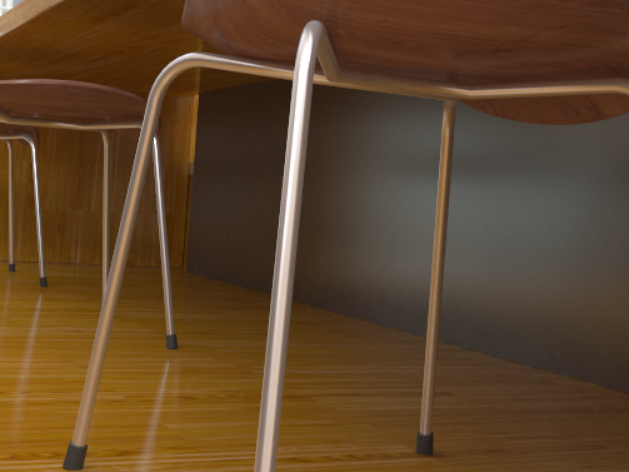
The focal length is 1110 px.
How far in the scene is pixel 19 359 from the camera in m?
1.55

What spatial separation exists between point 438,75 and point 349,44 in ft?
0.49

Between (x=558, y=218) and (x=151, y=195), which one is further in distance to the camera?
(x=151, y=195)

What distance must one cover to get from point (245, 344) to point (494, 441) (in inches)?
28.4

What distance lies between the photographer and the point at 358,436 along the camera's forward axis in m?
1.20

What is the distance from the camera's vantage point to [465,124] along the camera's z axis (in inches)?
81.3

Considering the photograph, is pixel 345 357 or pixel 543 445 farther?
pixel 345 357

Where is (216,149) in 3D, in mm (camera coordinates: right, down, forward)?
(-286, -254, 3265)

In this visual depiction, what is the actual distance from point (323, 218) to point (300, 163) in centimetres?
194

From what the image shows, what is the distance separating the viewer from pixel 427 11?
2.29 feet

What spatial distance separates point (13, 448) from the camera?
3.42 ft

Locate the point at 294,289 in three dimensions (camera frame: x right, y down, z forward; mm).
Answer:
(-49, 132, 2721)

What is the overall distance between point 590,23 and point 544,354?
1150mm

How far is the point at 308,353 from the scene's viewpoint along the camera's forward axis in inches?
71.6

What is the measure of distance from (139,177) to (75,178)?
2.56 m

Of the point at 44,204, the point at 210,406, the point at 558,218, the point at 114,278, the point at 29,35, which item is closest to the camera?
the point at 114,278

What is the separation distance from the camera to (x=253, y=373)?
1576 millimetres

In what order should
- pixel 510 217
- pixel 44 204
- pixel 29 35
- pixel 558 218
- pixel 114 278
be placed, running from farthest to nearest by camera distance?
1. pixel 44 204
2. pixel 29 35
3. pixel 510 217
4. pixel 558 218
5. pixel 114 278

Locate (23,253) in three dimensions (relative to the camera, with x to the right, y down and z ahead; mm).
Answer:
(-880, 53, 3377)

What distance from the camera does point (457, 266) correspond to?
207 cm

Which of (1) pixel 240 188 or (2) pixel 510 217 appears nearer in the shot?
(2) pixel 510 217

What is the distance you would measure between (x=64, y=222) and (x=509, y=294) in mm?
1876

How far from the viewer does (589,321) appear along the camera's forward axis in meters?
1.72
